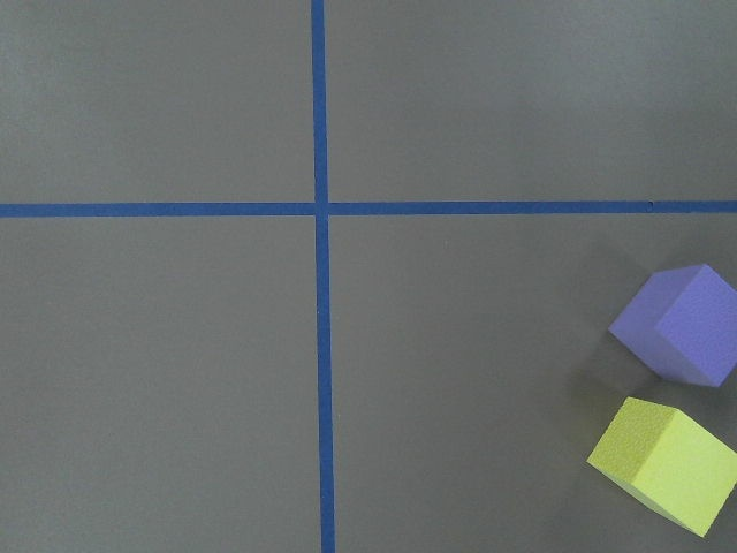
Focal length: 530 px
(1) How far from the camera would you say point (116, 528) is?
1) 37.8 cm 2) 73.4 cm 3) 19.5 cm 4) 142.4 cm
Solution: 1)
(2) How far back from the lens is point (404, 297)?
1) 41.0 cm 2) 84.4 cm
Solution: 1)
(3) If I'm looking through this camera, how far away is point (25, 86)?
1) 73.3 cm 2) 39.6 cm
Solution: 2)
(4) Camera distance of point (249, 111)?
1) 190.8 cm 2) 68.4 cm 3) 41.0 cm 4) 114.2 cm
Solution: 3)
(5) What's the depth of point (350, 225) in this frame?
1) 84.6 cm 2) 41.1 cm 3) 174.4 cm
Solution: 2)
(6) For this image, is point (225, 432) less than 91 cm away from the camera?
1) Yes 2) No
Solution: 1)
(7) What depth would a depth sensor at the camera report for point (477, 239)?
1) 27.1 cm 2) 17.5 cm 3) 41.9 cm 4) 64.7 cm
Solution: 3)
